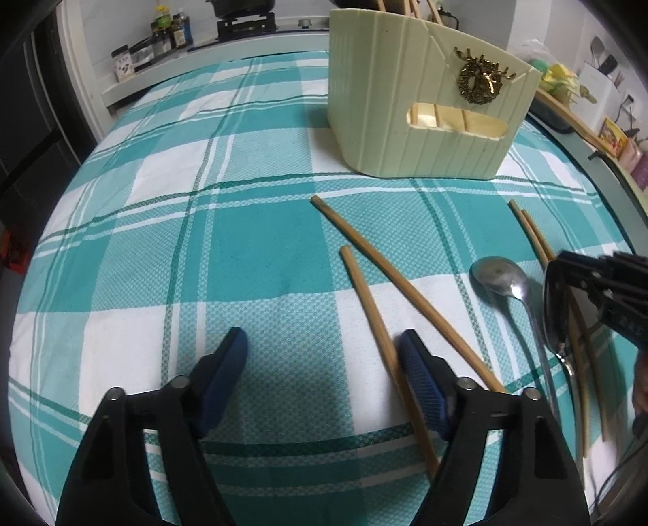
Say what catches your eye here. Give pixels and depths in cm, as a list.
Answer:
- teal-and-white checked cloth (250, 243): 14.6 cm

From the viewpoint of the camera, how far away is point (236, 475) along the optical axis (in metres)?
0.081

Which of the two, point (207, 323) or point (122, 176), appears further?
point (122, 176)

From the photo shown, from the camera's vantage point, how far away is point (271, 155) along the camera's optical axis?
193 mm

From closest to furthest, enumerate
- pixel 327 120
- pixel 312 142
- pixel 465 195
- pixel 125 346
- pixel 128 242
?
pixel 125 346, pixel 128 242, pixel 465 195, pixel 312 142, pixel 327 120

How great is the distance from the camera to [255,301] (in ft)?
0.417

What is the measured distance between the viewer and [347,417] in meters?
0.098

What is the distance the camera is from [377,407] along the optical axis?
0.100 meters

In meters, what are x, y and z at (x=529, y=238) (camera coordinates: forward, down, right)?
(0.154, -0.025, 0.172)

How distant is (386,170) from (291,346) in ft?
0.455

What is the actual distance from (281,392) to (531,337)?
0.154 m

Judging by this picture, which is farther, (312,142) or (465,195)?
(312,142)

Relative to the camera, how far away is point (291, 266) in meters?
0.138

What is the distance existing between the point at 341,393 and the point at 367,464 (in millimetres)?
38

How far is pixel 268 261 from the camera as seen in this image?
0.140 meters

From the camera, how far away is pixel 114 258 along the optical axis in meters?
0.140

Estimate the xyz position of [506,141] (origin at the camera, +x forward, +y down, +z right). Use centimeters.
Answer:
(14.7, -10.6, 15.4)

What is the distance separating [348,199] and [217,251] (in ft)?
0.302
